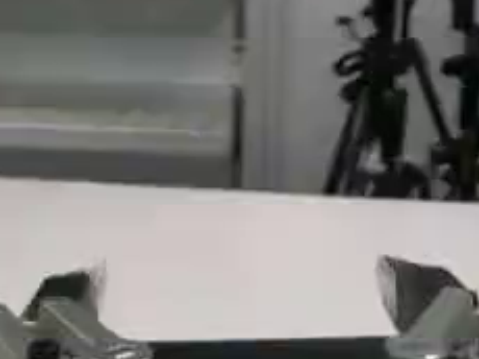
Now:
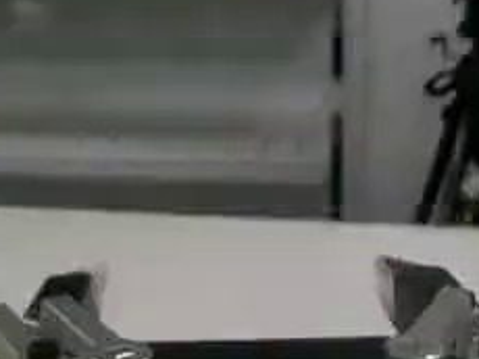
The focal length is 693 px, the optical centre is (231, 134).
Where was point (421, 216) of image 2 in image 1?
[330, 188]
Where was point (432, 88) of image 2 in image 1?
[340, 68]
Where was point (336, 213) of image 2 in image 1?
[237, 184]
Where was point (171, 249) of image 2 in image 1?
[60, 209]
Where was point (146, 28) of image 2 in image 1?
[67, 2]
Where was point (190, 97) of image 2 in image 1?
[110, 71]
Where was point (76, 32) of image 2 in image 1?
out of view
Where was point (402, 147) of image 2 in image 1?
[316, 124]
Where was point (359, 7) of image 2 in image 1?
out of view
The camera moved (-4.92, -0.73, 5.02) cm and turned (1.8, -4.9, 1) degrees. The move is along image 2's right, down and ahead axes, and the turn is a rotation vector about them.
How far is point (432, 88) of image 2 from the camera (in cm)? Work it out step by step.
Match in image 1: (340, 68)
Lens distortion: small
Without the rotation = (340, 68) rotated by (-1.8, 4.9, -1) degrees = (400, 87)
Shift in x = 400 - 432 = -32 px
Pixels from centre = 400 - 231 = 169 px
Depth = (focal length * move right - pixels from centre * move ahead) / shift = (693 * (-4.92) - 169 * 5.02) / (-32) = (-3409.56 - 848.38) / (-32) = -4257.94 / (-32) = 133.1 cm
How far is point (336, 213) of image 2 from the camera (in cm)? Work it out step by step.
Match in image 1: (237, 184)
Lens distortion: small
Without the rotation = (237, 184) rotated by (-1.8, 4.9, -1) degrees = (298, 206)
Shift in x = 298 - 336 = -38 px
Pixels from centre = 298 - 231 = 67 px
Depth = (focal length * move right - pixels from centre * move ahead) / shift = (693 * (-4.92) - 67 * 5.02) / (-38) = (-3409.56 - 336.34) / (-38) = -3745.9 / (-38) = 98.6 cm
